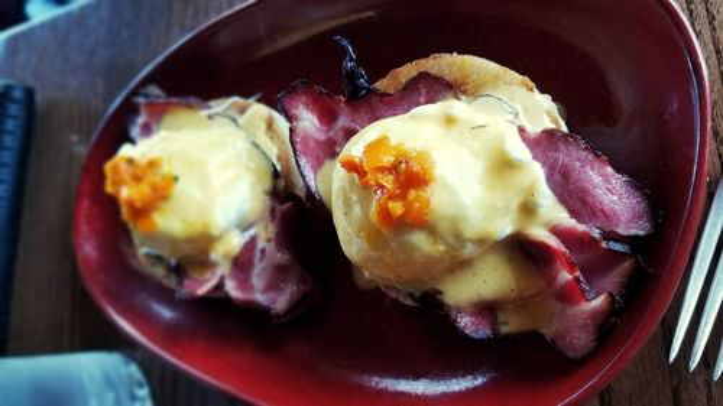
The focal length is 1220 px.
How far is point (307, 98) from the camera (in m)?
0.504
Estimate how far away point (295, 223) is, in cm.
52.2
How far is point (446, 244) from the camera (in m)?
0.455
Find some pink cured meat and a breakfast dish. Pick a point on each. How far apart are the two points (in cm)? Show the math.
Pink cured meat: pixel (346, 117), depth ≈ 50.0 cm
Breakfast dish: pixel (470, 197), depth ≈ 44.9 cm
Gap in the image plane ≈ 5.7 cm
Depth gap = 50.0 - 44.9 = 5.1 cm
Straight-line distance = √(gap in the image plane² + depth gap²) = √(5.7² + 5.1²) = 7.6 cm
